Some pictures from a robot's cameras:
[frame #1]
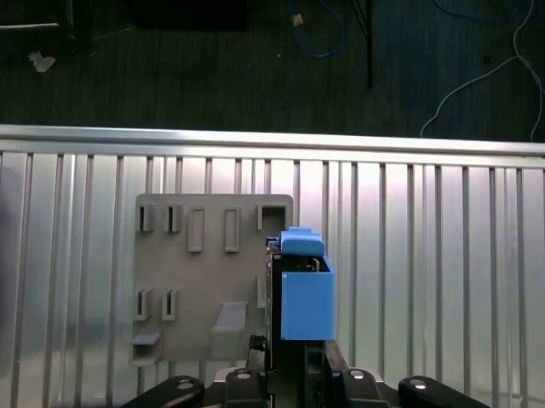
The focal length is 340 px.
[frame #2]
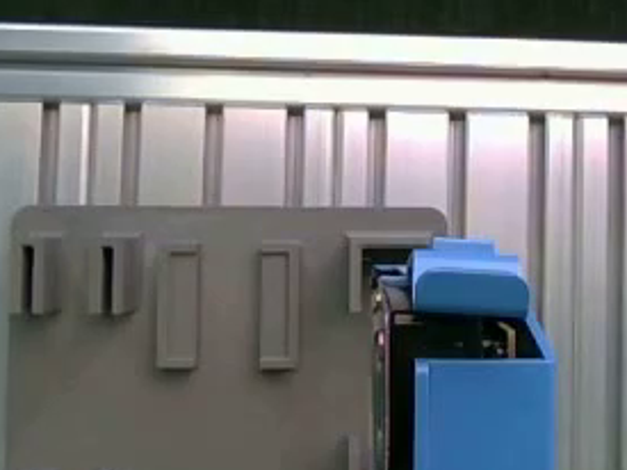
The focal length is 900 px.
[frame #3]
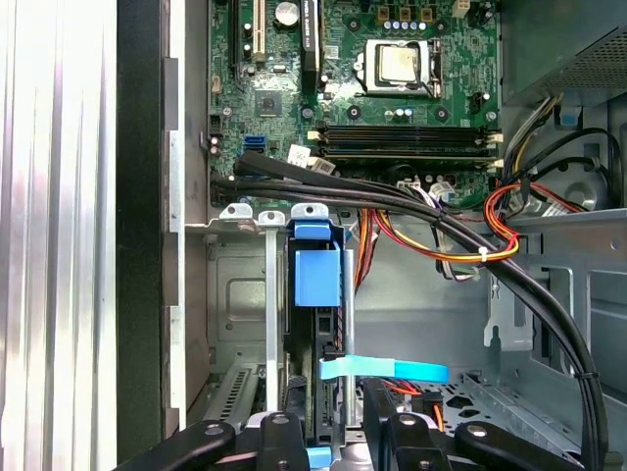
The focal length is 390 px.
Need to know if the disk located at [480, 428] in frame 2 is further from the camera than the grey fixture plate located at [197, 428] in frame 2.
Nope.
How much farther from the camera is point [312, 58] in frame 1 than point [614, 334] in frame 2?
0.860 meters.
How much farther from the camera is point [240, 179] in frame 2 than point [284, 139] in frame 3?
0.118 meters.
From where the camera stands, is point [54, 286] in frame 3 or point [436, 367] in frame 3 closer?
Point [436, 367] in frame 3.
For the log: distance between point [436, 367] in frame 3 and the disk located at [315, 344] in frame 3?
0.059 meters.
